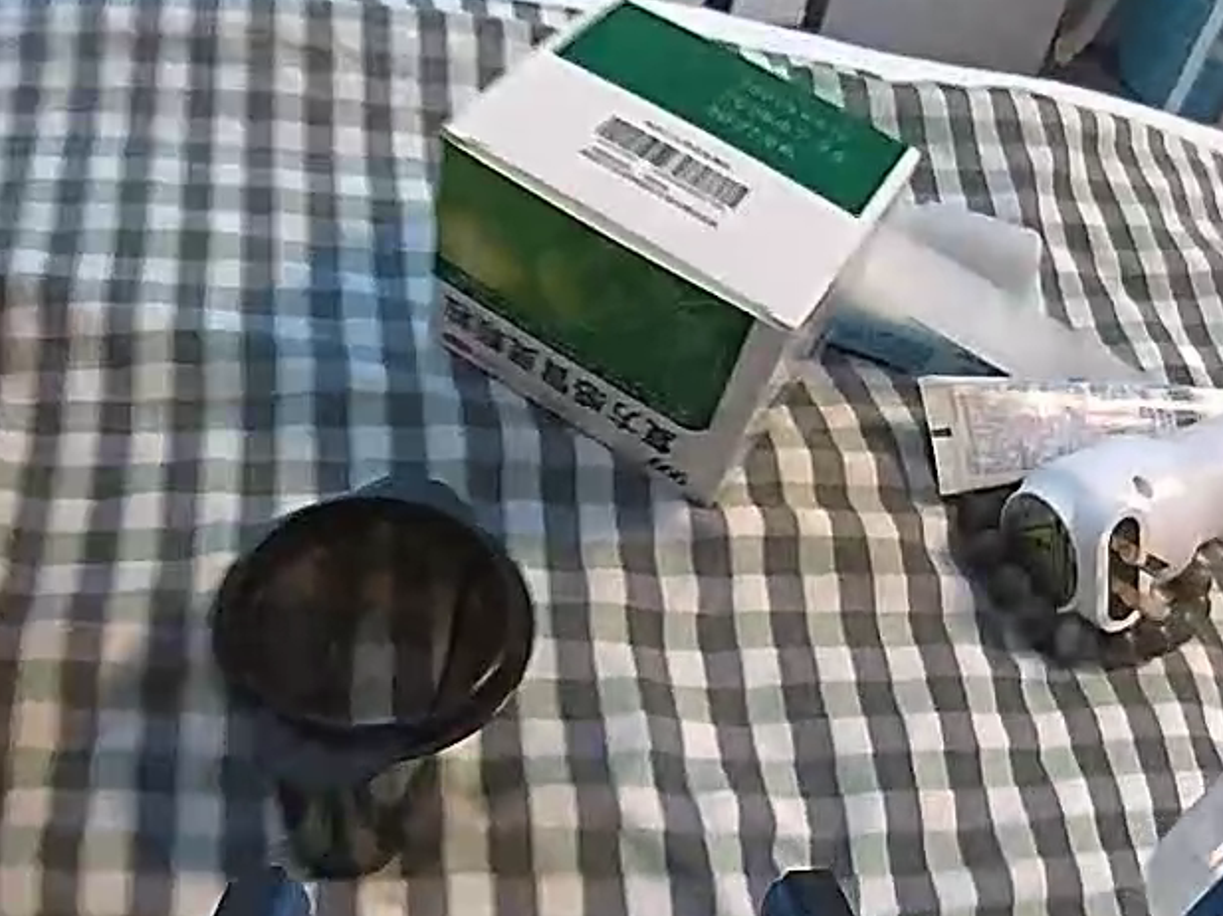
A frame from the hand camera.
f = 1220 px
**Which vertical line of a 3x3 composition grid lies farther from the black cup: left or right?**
Right

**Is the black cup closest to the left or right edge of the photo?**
Left

